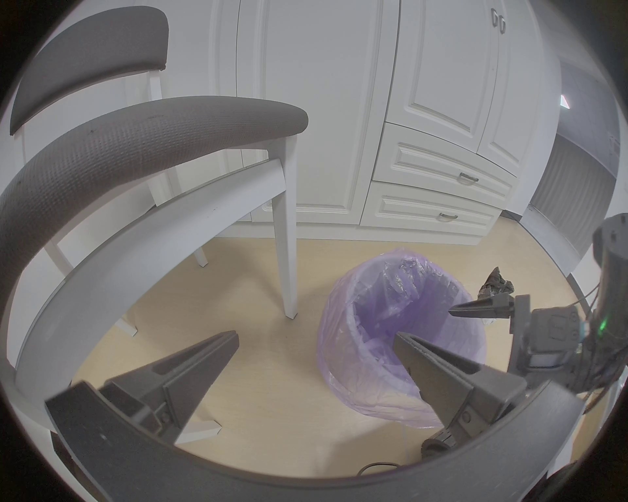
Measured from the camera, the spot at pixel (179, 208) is 4 inches away.
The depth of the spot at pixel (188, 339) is 14 inches.
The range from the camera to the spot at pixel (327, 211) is 23 inches.
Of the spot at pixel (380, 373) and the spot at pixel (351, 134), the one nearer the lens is the spot at pixel (380, 373).
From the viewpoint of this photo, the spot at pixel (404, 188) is 21 inches away.
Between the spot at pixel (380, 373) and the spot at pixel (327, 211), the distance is 20 inches.
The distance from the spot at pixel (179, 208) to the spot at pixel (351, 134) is 19 inches.
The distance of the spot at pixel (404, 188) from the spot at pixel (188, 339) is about 32 inches.
